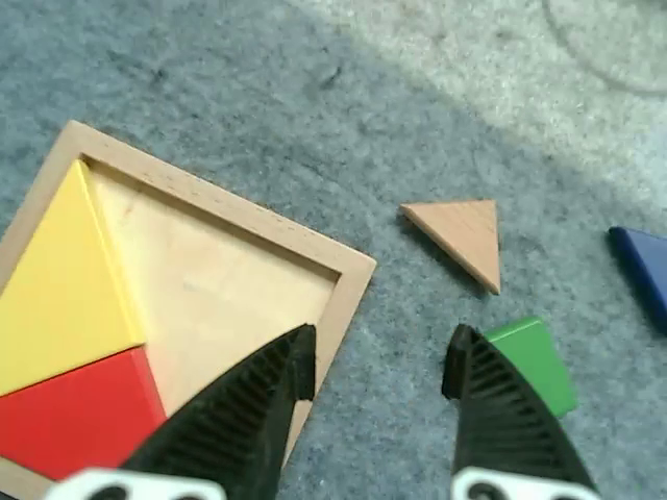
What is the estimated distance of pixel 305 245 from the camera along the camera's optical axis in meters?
0.168

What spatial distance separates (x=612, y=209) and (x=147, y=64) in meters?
0.188

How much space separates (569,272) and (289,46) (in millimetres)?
139

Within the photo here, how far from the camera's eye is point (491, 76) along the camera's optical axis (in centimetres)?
18.7

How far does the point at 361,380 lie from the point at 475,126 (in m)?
0.107

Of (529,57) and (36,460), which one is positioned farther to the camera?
(529,57)

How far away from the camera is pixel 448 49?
0.614 ft

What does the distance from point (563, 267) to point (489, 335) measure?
41mm

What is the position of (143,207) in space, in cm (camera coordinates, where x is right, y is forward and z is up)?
(-7.4, 17.2, 1.6)

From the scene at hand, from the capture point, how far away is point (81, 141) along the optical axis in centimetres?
16.7

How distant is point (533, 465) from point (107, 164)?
0.525 feet

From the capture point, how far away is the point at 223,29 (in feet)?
0.600

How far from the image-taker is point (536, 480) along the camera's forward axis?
7.4 cm

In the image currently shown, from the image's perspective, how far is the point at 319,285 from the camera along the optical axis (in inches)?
6.77

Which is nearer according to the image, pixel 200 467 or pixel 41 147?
pixel 200 467

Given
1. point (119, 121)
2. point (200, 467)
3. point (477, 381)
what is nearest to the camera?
point (200, 467)

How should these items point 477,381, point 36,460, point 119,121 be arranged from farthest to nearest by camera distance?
point 119,121 > point 36,460 > point 477,381

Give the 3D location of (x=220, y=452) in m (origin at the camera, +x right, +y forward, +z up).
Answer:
(-0.022, 0.083, -0.036)

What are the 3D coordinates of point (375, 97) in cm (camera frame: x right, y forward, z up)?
(1.2, 18.3, 6.0)

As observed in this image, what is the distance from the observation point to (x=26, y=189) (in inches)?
6.81

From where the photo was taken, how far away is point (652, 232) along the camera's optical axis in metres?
0.184

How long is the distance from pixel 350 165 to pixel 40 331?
12.3 centimetres
